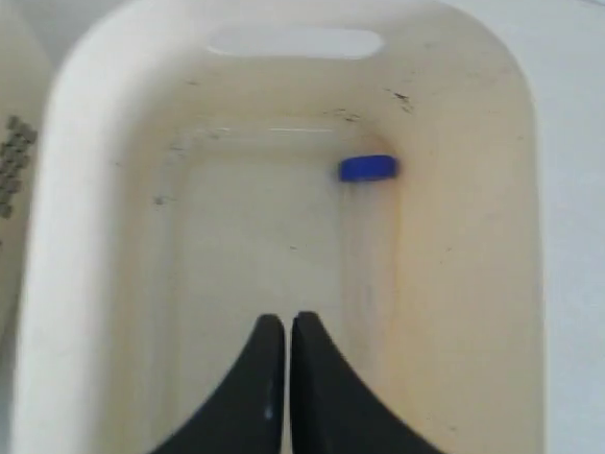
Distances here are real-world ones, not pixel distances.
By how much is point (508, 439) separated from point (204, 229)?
0.194 meters

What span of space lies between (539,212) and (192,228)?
0.194 metres

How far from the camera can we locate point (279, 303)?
0.318m

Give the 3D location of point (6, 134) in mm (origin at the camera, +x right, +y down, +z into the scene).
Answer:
(-132, -41, 226)

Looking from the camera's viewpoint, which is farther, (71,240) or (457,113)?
(457,113)

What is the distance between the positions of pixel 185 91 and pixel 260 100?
0.047 m

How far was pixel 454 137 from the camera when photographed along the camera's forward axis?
0.253 metres

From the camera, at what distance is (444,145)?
26.6 cm

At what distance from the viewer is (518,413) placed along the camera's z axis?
0.713ft

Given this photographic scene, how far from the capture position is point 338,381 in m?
0.087

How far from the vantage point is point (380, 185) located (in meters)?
0.328

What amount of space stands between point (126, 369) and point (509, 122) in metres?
0.240

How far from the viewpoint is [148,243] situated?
0.308 meters

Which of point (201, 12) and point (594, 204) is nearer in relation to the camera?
point (201, 12)

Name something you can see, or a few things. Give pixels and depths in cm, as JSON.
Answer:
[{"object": "blue-capped tube", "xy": [368, 168], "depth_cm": 30.7}]

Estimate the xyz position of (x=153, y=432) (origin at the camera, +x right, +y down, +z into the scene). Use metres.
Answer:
(-0.087, 0.119, 0.302)

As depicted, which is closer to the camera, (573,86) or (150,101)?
(150,101)

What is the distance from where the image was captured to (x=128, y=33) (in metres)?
0.195
